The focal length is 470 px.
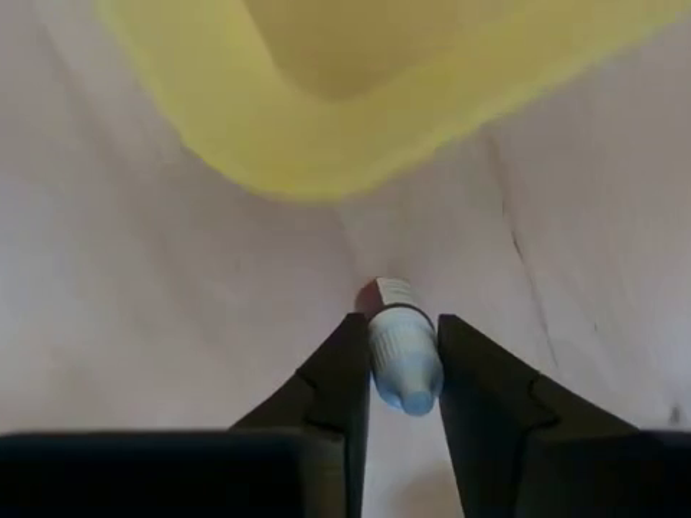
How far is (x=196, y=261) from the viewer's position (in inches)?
5.39

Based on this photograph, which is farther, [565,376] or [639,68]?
[565,376]

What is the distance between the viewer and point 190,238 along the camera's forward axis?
0.441 ft

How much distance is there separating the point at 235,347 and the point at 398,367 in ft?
0.235

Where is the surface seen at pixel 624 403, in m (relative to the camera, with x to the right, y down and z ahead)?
(0.098, 0.051, 0.160)

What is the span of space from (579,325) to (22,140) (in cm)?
17.0

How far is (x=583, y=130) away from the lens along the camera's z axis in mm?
126

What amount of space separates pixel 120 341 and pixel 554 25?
152 millimetres

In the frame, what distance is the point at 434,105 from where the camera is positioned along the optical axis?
0.122 m

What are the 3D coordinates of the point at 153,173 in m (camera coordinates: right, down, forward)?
(-0.052, -0.023, 0.128)

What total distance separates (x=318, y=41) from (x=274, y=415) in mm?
93

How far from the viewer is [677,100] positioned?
12.4 cm

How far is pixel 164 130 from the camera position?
124 mm

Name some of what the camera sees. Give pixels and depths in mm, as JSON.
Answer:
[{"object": "small white-capped dropper bottle", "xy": [402, 357], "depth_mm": 93}]

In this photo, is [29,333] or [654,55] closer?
[654,55]

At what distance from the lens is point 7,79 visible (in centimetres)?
11.8

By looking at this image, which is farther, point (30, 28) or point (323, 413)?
point (30, 28)

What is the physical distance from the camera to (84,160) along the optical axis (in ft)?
0.413
